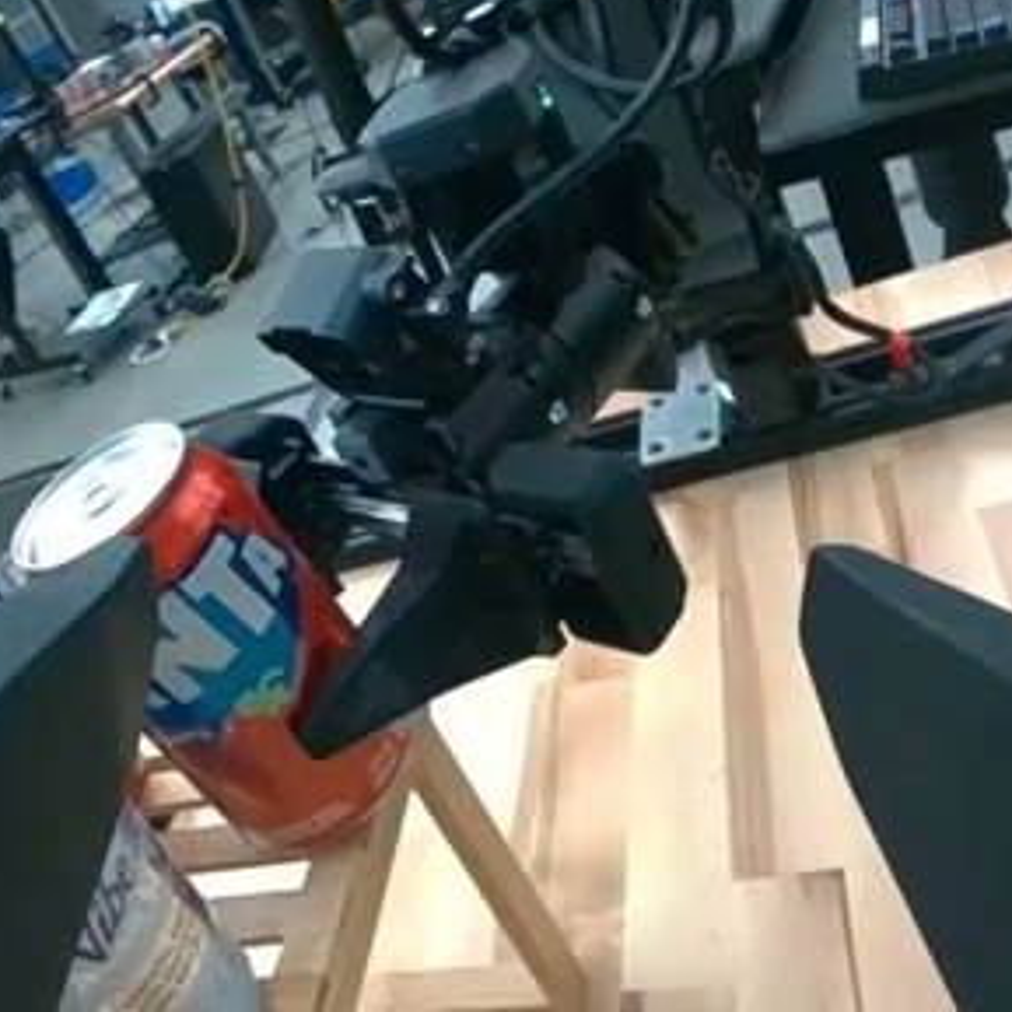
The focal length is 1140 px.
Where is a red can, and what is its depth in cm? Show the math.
Position in the image: (253, 628)
Edge pixels: (80, 460), (364, 816)
Size in pixels = sqrt((364 - 80)^2 + (816 - 460)^2) = 455 px
Real size ≈ 13.1 cm
Depth = focal length * real size / size in pixels = 1140 * 13.1 / 455 = 32.8 cm
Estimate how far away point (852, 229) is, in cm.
93.8
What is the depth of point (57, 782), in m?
0.082
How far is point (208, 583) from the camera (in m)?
0.293
